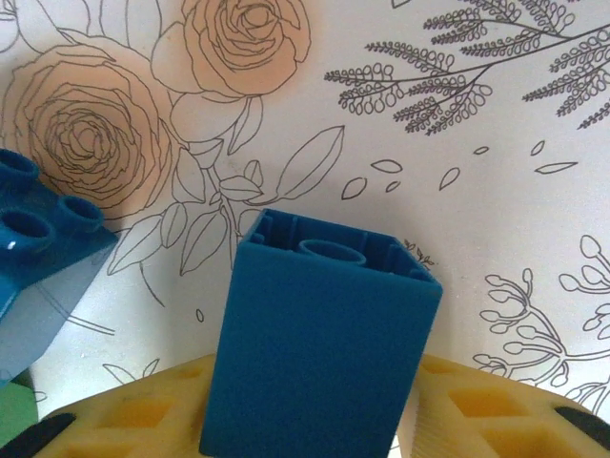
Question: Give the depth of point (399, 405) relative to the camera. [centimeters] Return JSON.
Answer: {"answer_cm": 6.1}

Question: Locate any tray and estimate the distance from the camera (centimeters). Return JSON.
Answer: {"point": null, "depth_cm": null}

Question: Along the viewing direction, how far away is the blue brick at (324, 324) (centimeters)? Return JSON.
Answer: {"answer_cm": 5.8}

